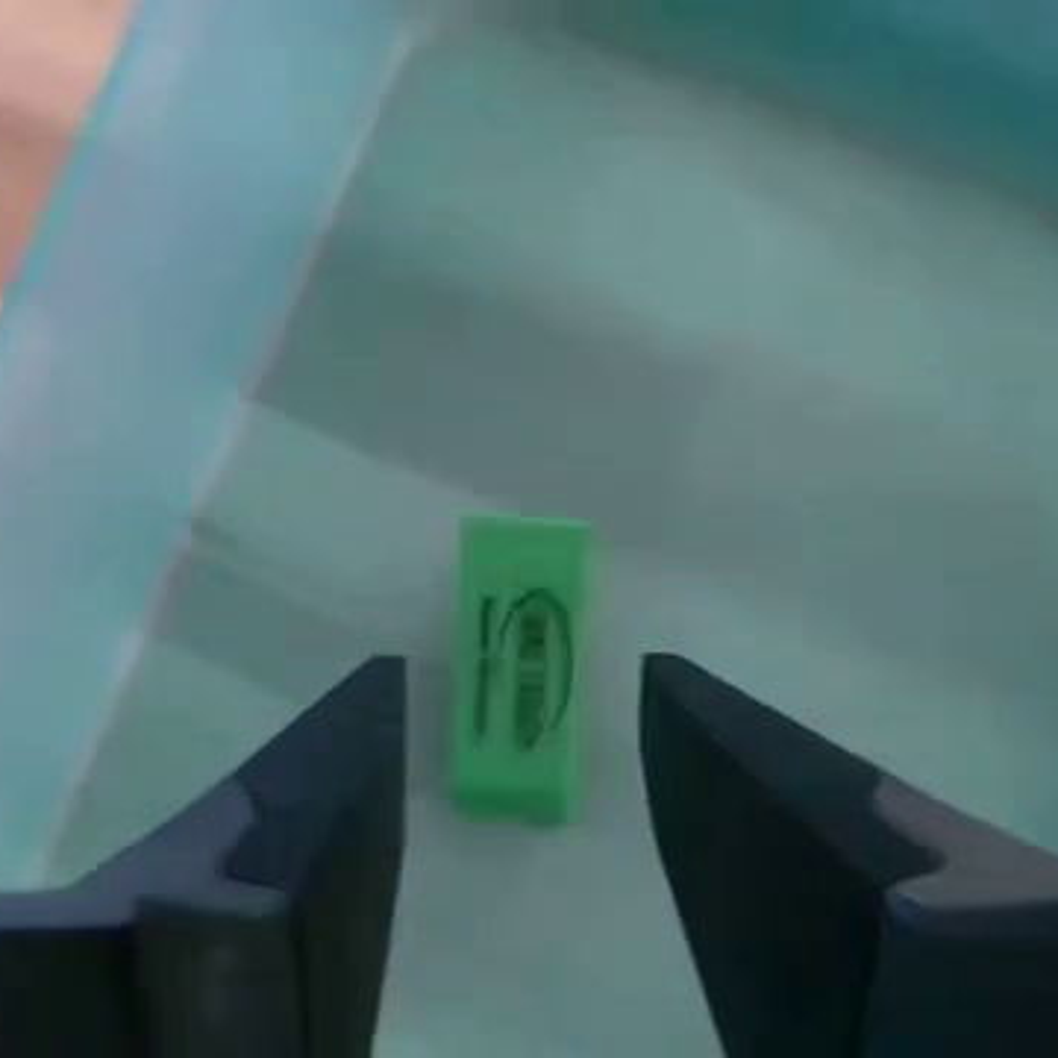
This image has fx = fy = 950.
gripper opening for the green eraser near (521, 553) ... 20 millimeters
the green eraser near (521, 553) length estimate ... 49 millimeters
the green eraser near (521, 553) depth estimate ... 155 millimeters
